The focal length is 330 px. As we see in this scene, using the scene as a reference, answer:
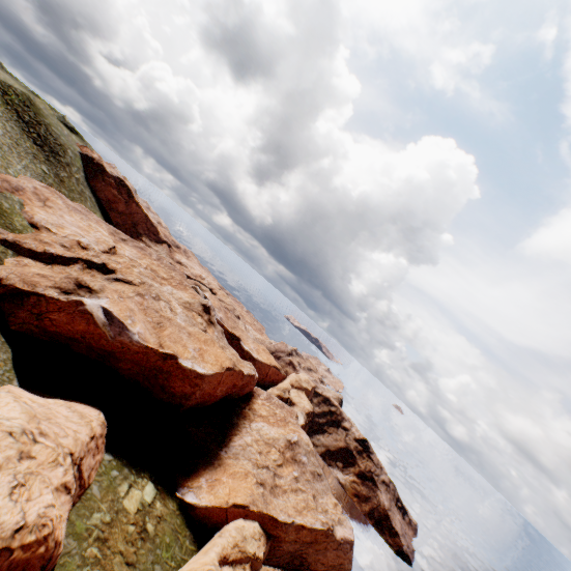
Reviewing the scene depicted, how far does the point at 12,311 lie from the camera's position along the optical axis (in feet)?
89.5

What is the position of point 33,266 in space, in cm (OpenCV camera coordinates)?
(-2566, -191, 3224)

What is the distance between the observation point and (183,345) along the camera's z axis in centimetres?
4070

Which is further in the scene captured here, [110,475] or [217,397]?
[217,397]

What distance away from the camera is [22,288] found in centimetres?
2753

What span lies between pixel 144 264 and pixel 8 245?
25.7m

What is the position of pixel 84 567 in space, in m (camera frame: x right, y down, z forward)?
(-12.85, 17.89, 20.76)

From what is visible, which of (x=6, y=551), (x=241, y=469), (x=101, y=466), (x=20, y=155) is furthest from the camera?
(x=20, y=155)

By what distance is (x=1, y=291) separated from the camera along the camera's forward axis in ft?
88.8

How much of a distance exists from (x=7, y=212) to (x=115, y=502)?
102 ft

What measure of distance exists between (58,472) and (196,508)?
17588 mm

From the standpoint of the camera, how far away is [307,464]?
47.8 metres

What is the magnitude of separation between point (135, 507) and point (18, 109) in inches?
2395

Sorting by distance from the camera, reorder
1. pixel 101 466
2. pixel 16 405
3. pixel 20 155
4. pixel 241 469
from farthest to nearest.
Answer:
1. pixel 20 155
2. pixel 241 469
3. pixel 101 466
4. pixel 16 405

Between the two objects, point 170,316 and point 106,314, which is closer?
point 106,314

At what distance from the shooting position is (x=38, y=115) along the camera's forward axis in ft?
179

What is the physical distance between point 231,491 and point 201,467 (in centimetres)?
472

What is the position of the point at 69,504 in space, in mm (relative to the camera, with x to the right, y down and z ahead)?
(-13482, 13587, 20196)

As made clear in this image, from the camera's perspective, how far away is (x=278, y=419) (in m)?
55.6

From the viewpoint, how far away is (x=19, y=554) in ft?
50.1

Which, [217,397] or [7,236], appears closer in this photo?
[7,236]

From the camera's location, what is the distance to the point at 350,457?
74.5 meters

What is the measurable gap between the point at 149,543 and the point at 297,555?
19.7 m
